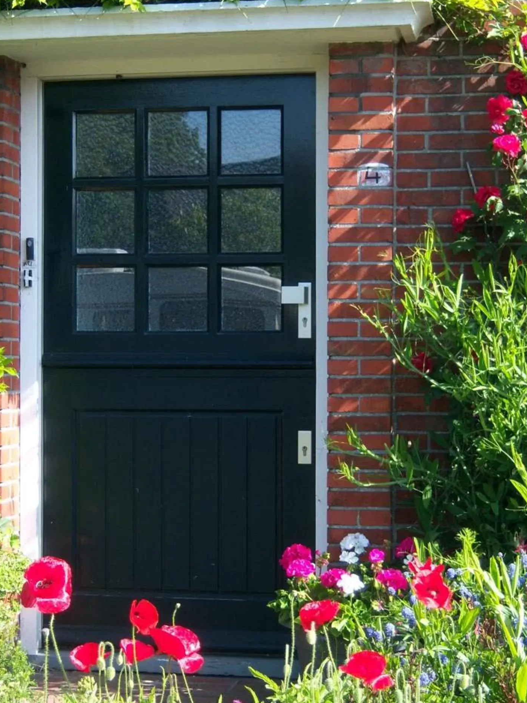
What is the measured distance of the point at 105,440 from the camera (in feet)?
14.8

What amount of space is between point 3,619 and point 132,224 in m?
1.73

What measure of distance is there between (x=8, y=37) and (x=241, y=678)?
8.68ft

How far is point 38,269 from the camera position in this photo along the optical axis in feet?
14.8

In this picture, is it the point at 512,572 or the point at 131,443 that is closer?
the point at 512,572

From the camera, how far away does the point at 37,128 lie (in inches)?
177

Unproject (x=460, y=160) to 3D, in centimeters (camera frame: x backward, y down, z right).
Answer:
(-423, -74, 77)

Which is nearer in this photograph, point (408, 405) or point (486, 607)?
point (486, 607)

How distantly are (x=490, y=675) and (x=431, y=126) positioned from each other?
2482mm

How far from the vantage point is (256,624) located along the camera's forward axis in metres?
4.44

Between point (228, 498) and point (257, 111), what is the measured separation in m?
1.60

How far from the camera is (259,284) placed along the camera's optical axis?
4433mm

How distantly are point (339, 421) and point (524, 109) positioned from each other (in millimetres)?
1374

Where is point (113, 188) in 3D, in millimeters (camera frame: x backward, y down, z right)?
(-4493, -684, -627)

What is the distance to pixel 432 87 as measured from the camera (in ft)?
13.9

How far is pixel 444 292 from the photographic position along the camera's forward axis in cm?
395

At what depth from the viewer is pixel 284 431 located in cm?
441

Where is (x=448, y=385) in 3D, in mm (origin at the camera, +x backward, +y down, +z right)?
(-3858, 119, 653)

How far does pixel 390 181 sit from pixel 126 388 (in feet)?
4.50

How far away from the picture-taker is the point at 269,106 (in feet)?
14.5
